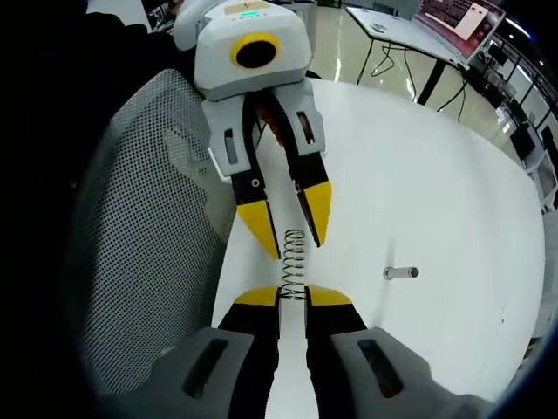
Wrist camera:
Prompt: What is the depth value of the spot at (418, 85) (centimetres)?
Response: About 143.7 centimetres from the camera.

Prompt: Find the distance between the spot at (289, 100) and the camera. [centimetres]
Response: Estimated at 11.0 centimetres.

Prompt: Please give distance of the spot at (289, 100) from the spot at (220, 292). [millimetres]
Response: I'd say 215 millimetres.

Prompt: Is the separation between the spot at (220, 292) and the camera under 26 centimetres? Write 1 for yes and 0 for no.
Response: 1

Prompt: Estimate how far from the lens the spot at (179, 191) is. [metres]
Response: Roughly 0.178 metres.

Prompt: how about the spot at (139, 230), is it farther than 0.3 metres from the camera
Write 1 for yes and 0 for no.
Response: 0

